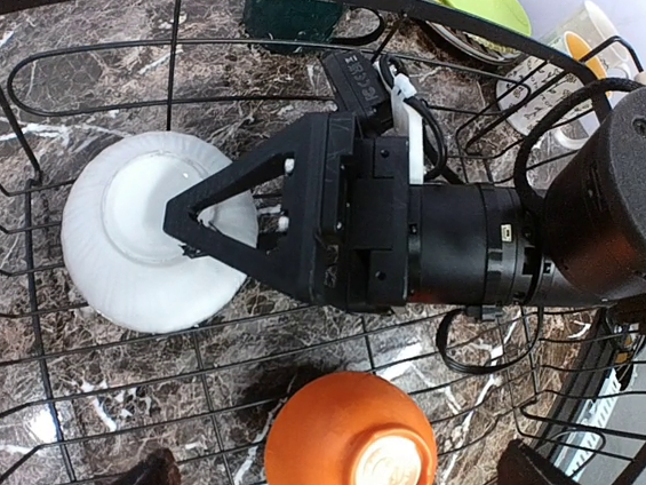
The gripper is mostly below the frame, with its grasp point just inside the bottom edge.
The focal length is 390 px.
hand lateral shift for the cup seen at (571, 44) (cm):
right by 25.1
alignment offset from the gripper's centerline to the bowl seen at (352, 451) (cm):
right by 0.8, down by 7.6
